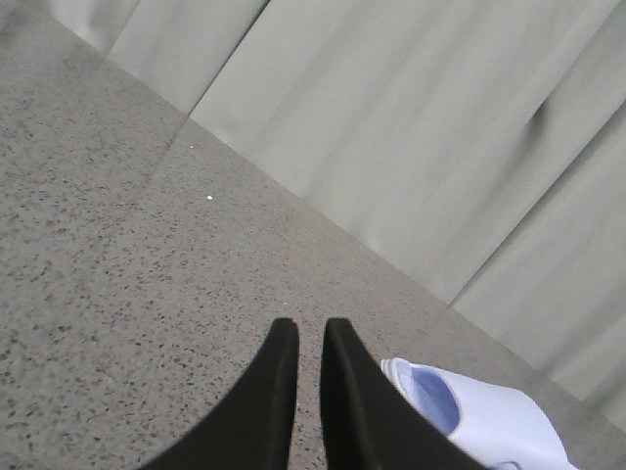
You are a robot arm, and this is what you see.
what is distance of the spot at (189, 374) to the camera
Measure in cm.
24.4
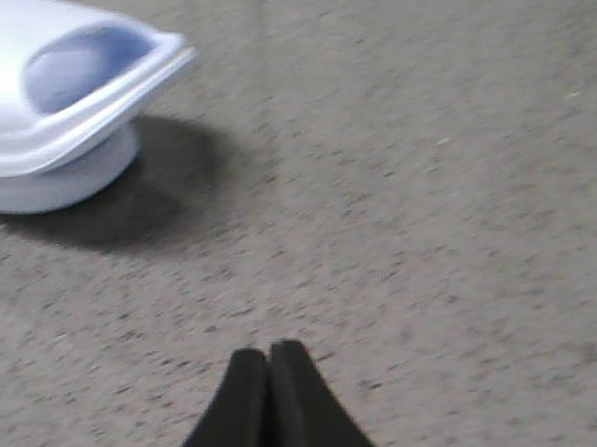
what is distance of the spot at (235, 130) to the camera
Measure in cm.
36.0
